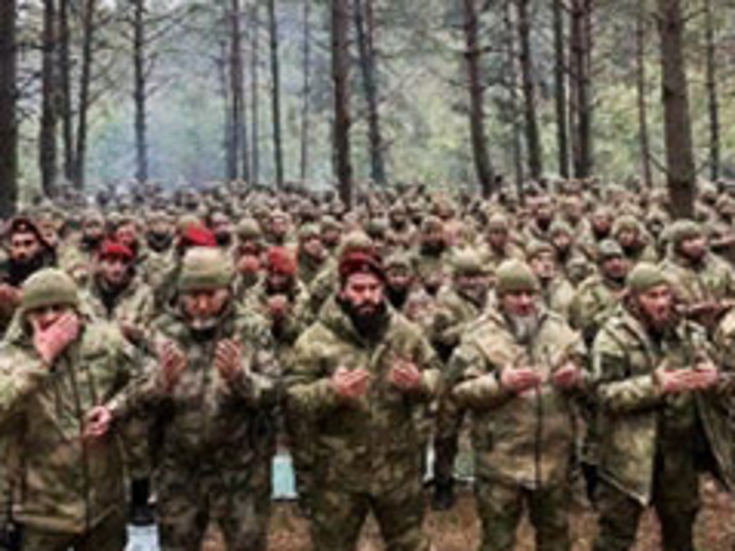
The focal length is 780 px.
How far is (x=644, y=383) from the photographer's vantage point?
4.30 m

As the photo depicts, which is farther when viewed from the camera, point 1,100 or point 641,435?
point 1,100

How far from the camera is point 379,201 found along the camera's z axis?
51.4ft

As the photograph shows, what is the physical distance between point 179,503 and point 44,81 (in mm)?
14502

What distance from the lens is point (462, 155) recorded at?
1865 inches

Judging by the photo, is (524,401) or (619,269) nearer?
(524,401)

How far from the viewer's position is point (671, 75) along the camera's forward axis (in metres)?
8.21

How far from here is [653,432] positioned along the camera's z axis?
447 cm

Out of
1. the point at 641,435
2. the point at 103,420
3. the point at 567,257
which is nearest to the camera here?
the point at 103,420

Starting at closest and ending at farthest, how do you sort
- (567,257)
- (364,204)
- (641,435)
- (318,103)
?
(641,435) → (567,257) → (364,204) → (318,103)

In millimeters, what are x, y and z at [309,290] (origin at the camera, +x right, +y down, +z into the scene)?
(-561, 135, 7528)

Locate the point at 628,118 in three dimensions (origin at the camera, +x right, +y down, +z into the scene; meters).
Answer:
(12.23, -7.40, 36.31)

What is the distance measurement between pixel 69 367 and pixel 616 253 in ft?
17.0

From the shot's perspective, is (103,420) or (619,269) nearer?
(103,420)

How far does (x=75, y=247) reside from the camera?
33.1 feet

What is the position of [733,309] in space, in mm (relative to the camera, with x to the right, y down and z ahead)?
(2243, 199, 4800)

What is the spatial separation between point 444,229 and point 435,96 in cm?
4388

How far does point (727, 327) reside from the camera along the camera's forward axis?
4.62m

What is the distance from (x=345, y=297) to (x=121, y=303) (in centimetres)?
301

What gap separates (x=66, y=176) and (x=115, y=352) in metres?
19.5

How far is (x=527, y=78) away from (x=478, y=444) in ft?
46.1

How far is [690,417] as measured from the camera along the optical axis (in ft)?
15.3

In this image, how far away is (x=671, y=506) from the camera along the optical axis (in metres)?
4.67
